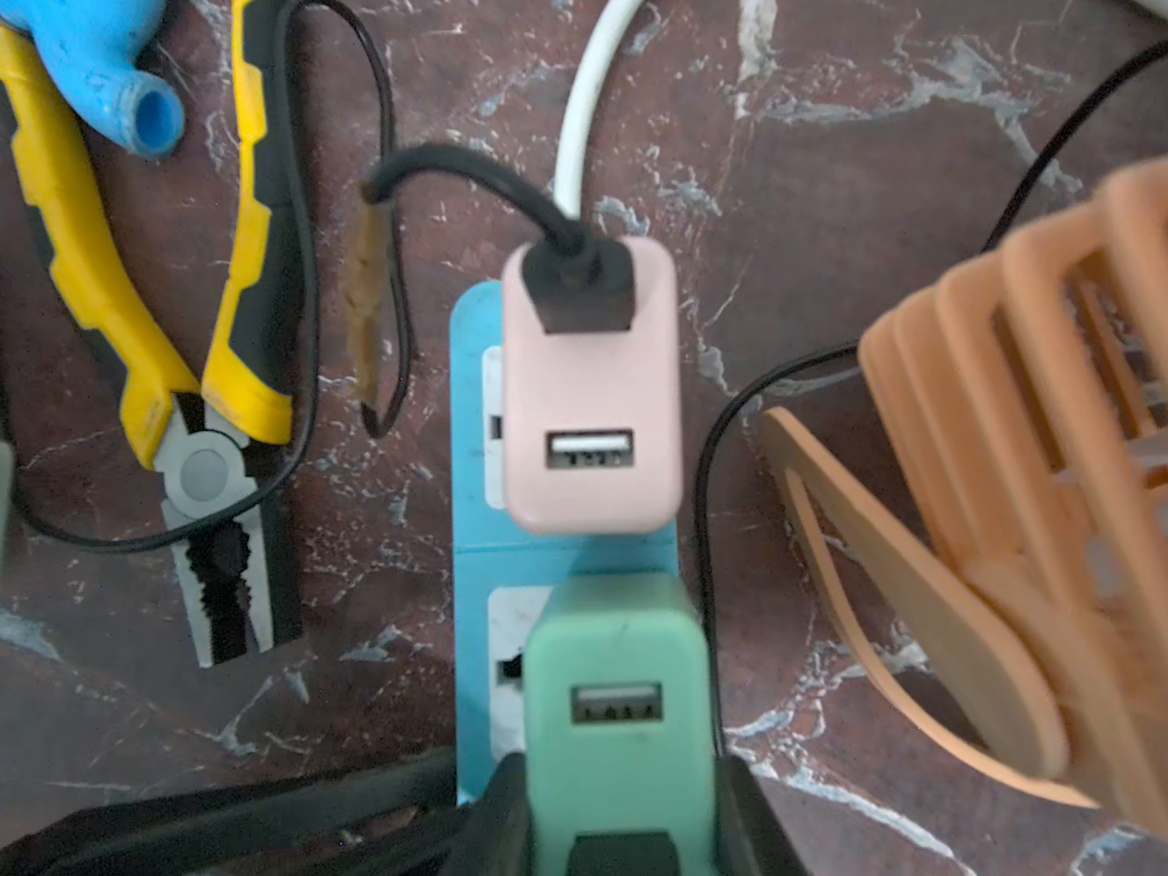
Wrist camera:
Tell me how far into the scene the black plug @ (579, 284) sits, measured from the camera. I need it in cm. Round it. Digits only.
8
What's the distance from my viewpoint to the green charger in cm? Round it. Digits only.
8
